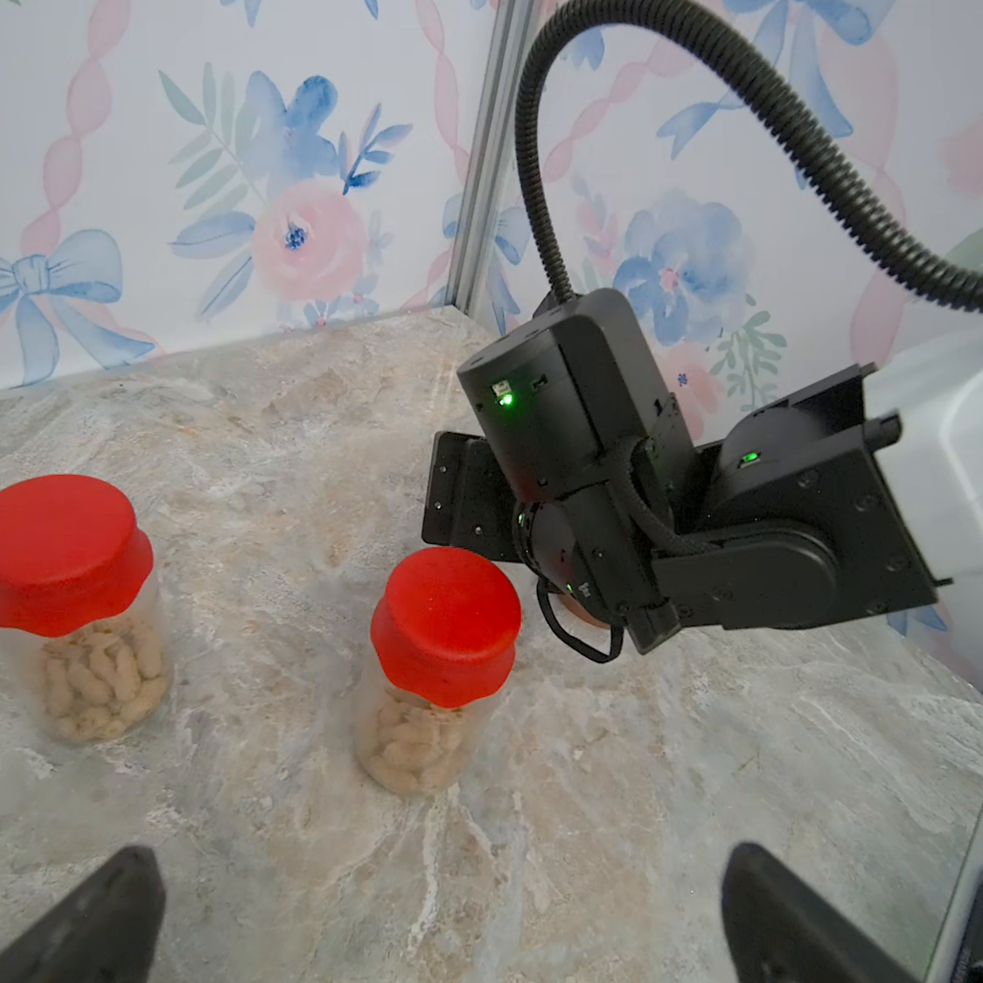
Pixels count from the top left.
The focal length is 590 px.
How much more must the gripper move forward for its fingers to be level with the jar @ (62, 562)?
149 millimetres
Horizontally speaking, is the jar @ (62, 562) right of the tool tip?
No
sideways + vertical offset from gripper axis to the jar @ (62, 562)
Left by 157 millimetres, down by 31 millimetres
